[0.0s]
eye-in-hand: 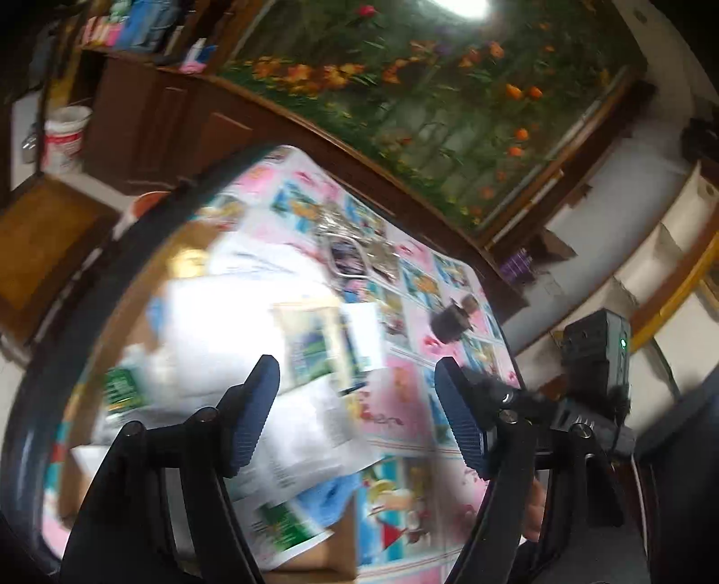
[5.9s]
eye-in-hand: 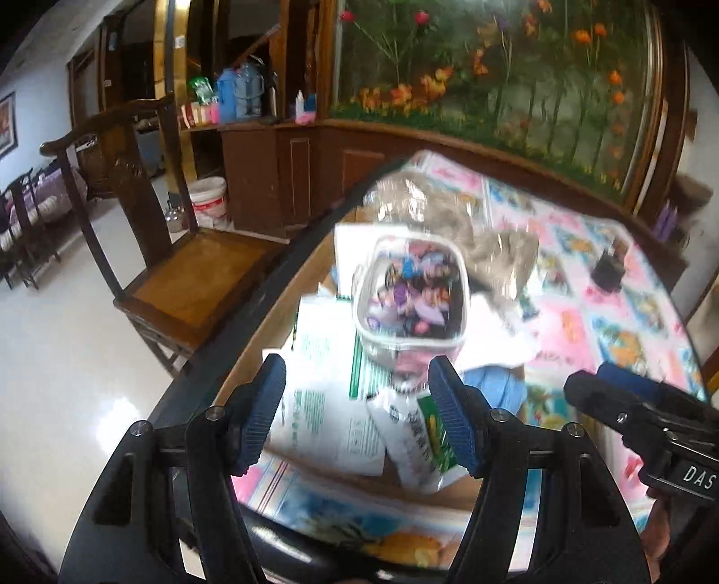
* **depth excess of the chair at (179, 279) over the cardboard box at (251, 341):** 0.47 metres
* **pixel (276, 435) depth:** 0.17 metres
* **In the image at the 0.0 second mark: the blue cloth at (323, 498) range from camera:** 0.16 metres
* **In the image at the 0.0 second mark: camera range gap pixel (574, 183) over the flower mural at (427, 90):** 0.22 metres
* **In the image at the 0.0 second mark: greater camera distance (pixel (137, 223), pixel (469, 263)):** pixel (469, 263)
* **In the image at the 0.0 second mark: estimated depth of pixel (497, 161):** 1.30 metres
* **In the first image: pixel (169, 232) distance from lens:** 0.26 metres
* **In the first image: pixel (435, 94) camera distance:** 1.06 metres
